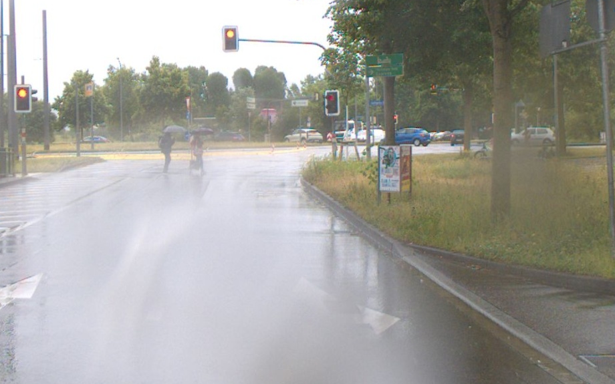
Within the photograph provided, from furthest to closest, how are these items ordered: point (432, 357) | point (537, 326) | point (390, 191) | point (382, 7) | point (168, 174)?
point (168, 174)
point (382, 7)
point (390, 191)
point (537, 326)
point (432, 357)

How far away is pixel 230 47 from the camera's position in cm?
4293

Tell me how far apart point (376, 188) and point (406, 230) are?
24.7 feet

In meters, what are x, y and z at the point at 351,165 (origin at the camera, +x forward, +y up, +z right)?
(33.81, 0.80, 1.35)

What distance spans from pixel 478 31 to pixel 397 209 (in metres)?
5.43

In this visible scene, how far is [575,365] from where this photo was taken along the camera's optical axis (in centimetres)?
746

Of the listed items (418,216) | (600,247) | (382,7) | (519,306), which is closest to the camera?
(519,306)

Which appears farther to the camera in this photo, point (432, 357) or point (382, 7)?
point (382, 7)

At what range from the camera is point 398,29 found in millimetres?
23611

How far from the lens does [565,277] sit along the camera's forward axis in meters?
11.7

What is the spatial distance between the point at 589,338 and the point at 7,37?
3411 centimetres

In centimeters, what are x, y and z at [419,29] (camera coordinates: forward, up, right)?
(2364, 340, 245)

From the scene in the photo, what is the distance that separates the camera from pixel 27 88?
3875cm

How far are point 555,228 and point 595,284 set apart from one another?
10.6 ft

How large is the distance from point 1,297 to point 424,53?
1804cm

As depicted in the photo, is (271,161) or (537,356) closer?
(537,356)

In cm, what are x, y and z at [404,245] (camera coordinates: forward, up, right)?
(1534, -71, 136)

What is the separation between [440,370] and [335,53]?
28.8 m

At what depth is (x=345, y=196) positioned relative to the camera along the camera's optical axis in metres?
24.6

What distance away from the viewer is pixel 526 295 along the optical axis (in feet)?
35.1

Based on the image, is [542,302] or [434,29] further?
[434,29]

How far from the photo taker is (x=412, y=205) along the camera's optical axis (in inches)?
745

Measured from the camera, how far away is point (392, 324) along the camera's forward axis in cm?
918
